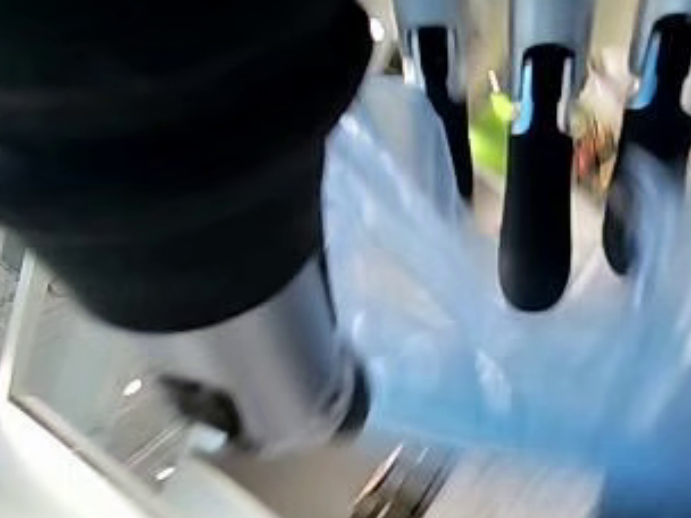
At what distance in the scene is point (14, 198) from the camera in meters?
0.078

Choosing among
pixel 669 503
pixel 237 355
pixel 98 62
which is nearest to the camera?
pixel 98 62

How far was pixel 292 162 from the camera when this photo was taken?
71 millimetres

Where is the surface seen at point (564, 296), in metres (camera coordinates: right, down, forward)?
(0.050, 0.008, 0.161)

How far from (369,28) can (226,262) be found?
32mm

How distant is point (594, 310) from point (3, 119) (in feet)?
0.416

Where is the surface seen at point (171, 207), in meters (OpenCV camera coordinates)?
(-0.016, -0.005, 0.070)

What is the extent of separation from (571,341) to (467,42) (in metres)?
0.072

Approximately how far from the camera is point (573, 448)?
0.152 metres

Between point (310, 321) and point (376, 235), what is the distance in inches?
2.11

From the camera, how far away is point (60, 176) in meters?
0.075

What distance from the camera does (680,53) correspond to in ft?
0.468

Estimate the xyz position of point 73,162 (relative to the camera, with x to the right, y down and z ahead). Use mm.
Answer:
(-26, -9, 72)

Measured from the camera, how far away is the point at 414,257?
162mm

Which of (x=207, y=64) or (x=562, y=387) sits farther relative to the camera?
(x=562, y=387)

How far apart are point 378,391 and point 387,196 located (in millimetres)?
44

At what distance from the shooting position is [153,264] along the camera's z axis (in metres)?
0.085

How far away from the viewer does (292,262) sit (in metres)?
0.103

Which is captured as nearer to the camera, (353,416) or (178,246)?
(178,246)

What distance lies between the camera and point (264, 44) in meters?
0.060

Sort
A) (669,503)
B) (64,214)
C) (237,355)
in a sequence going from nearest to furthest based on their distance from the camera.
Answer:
(64,214) < (237,355) < (669,503)

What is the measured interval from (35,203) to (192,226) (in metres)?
0.018

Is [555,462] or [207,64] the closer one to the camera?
[207,64]
